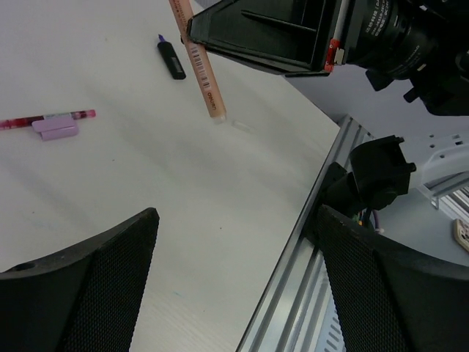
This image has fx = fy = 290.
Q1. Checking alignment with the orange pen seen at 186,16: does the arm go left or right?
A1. Left.

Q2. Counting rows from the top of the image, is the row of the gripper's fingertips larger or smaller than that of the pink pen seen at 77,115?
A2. Larger.

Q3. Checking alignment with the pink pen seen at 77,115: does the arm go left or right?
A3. Left.

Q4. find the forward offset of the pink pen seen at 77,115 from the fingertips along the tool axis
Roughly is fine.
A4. 21cm.

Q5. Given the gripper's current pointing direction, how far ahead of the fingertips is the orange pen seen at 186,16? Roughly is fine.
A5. 9cm.

